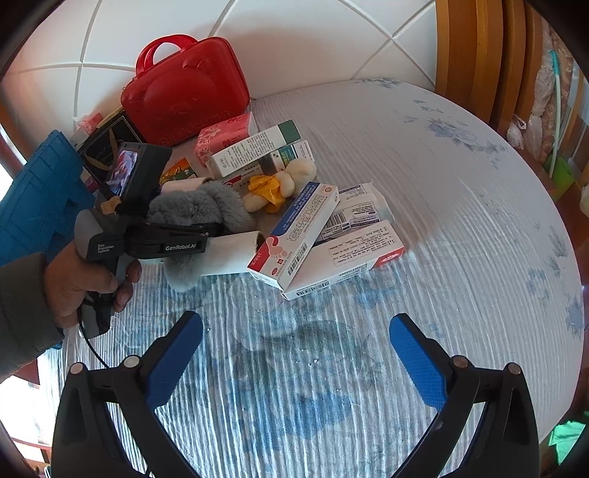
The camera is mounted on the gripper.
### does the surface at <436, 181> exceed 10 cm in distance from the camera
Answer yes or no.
yes

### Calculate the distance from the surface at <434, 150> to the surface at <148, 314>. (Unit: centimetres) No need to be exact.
53

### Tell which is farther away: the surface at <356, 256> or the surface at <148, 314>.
surface at <148, 314>

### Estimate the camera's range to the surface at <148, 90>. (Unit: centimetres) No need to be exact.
34

